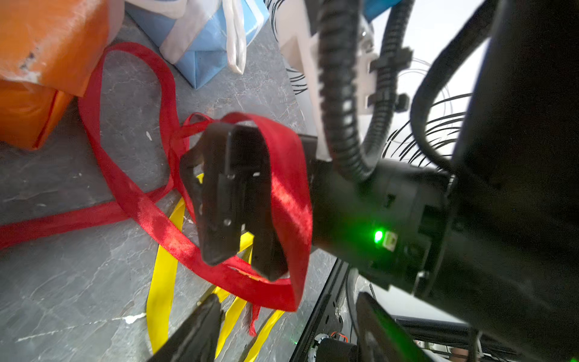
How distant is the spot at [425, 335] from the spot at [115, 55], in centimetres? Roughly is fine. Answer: 79 cm
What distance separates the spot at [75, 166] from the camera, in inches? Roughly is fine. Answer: 6 in
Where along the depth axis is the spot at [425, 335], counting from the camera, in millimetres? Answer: 529 mm
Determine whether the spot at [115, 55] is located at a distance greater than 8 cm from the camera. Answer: yes
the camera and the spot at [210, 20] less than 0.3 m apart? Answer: yes
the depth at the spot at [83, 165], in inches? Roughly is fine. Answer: 6 in
